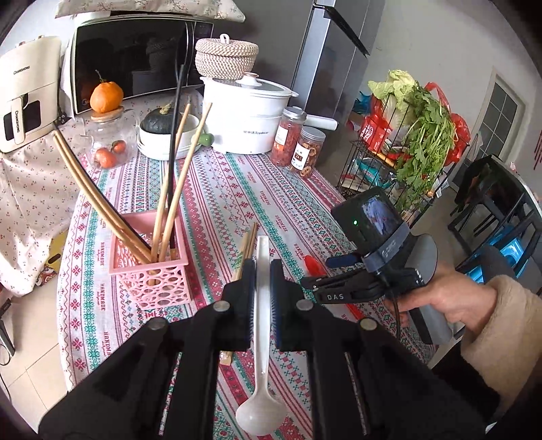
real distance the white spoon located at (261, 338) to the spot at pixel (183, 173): 163 millimeters.
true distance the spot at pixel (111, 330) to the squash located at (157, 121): 407 millimeters.
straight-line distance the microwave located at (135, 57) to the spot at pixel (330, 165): 1264 millimeters.
